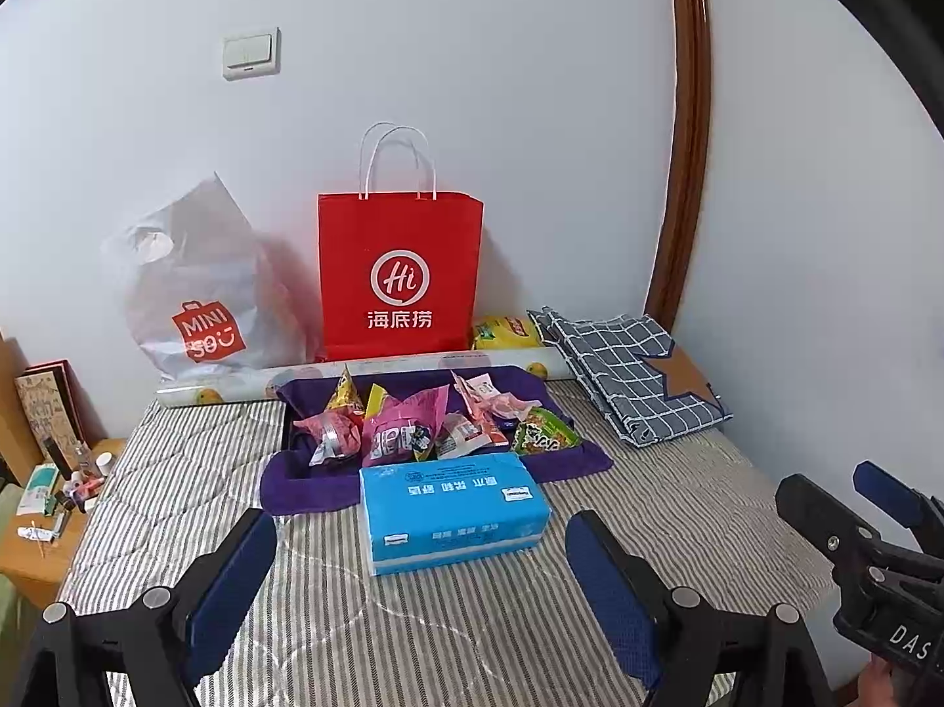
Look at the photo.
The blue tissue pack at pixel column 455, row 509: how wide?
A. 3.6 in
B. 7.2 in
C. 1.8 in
A

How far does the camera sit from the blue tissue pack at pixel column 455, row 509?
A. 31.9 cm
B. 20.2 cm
A

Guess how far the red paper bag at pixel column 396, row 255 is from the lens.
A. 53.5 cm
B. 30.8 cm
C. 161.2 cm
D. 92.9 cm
A

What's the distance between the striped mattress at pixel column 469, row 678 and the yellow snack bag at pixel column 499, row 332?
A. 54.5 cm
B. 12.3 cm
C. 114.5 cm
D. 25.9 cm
A

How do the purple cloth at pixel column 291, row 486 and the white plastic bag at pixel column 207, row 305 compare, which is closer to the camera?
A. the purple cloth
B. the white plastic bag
A

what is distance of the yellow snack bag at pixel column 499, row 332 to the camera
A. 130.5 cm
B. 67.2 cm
B

